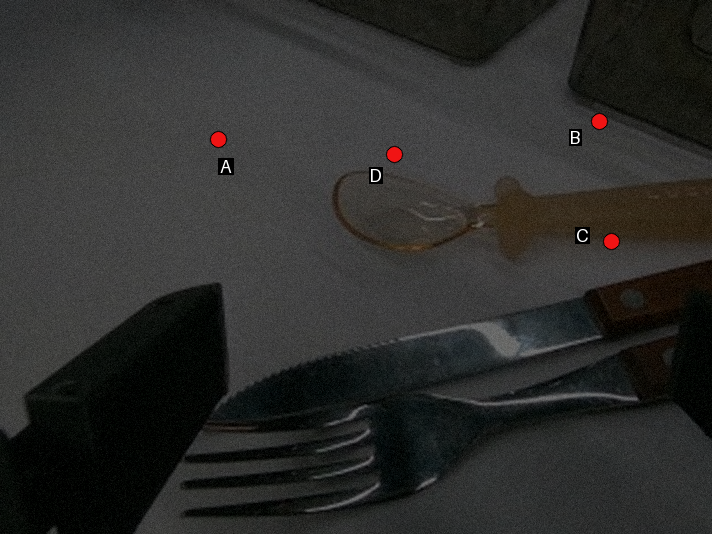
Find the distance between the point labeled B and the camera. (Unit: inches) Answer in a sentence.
The photo places the point labeled B at a depth of 7 in.

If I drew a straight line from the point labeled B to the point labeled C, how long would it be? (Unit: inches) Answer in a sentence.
The straight-line distance between the point labeled B and the point labeled C is 2 in.

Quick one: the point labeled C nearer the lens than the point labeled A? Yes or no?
yes

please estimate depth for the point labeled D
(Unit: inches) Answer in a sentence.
The point labeled D sits 7 in from the camera.

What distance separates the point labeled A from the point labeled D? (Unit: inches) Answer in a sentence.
The segment joining the point labeled A and the point labeled D has a length of 3 in.

